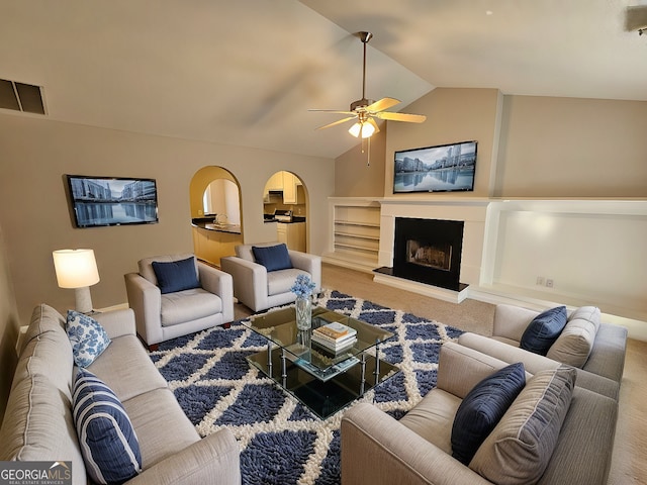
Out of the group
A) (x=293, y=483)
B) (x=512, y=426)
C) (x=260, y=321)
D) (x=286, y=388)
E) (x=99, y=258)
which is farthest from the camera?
(x=99, y=258)

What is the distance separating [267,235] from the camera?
530 cm

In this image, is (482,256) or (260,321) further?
(482,256)

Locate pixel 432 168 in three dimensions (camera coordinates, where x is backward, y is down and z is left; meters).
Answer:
(-4.39, -1.13, -1.65)

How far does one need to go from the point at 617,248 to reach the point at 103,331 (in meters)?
4.95

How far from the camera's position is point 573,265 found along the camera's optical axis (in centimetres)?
352

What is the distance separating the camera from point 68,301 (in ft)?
11.3

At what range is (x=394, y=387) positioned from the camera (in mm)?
2195

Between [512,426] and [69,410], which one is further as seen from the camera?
[69,410]

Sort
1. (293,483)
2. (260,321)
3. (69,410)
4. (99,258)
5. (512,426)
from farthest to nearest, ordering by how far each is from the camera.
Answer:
(99,258) > (260,321) > (293,483) > (69,410) > (512,426)

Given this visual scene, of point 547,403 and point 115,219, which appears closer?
point 547,403

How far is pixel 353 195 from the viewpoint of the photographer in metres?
6.02

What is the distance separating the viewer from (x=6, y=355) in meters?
1.87

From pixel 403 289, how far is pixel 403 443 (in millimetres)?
3557

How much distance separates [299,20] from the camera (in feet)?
8.59

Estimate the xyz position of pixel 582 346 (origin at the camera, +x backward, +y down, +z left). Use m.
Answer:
(-1.54, 0.55, -1.38)

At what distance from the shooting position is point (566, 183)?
344cm

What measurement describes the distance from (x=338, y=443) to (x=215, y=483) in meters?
0.87

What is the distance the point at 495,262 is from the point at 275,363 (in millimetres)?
3409

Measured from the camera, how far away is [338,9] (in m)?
2.46

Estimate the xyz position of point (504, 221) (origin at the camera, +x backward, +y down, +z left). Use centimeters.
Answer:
(-398, -28, -249)

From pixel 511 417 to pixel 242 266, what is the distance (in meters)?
3.05

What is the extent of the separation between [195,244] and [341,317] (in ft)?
16.1
